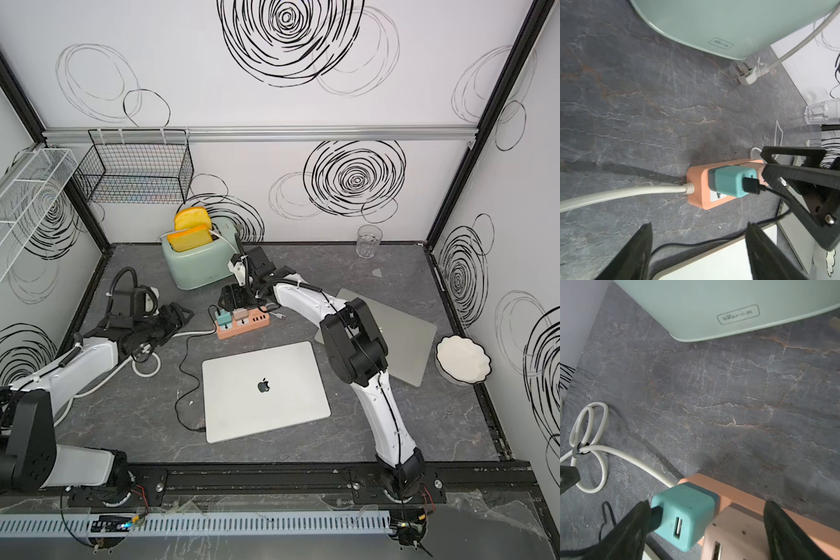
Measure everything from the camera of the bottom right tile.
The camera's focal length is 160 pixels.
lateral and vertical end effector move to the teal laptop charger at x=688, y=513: 0.013 meters left, 0.006 meters down.
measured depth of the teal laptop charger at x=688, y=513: 0.099 meters.
